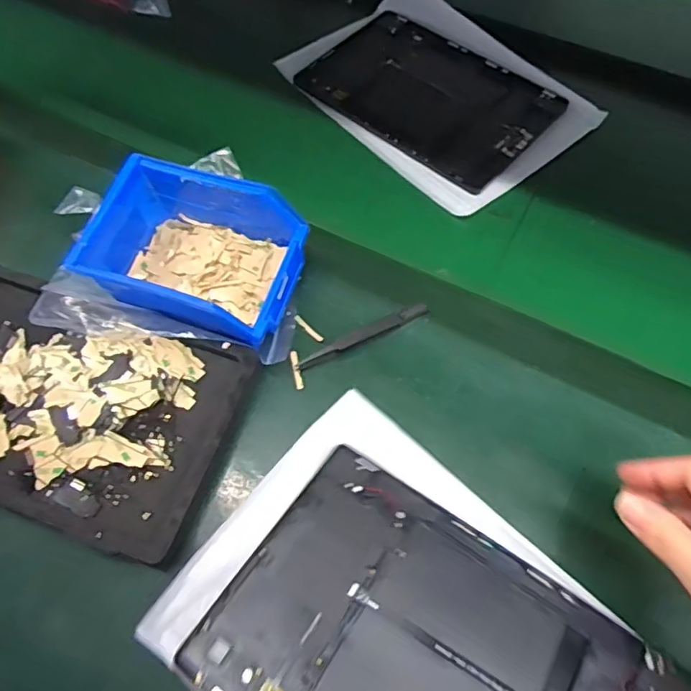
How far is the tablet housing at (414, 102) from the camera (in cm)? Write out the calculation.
Edge pixels: (341, 41), (525, 150)
Actual span across the view ≈ 21.7 cm
Span in the image = sqrt((525 - 341)^2 + (150 - 41)^2) = 214 px
Focal length ≈ 530 px
Depth = focal length * actual span / span in the image = 530 * 21.7 / 214 = 53.7 cm
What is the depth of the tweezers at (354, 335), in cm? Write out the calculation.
Edge pixels: (298, 363), (426, 306)
Actual span across the view ≈ 10.5 cm
Span in the image = sqrt((426 - 298)^2 + (363 - 306)^2) = 140 px
Depth = focal length * actual span / span in the image = 530 * 10.5 / 140 = 39.8 cm
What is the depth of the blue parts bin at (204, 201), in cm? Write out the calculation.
Edge pixels: (92, 214), (296, 285)
Actual span across the view ≈ 16.5 cm
Span in the image = sqrt((296 - 92)^2 + (285 - 214)^2) = 216 px
Depth = focal length * actual span / span in the image = 530 * 16.5 / 216 = 40.5 cm
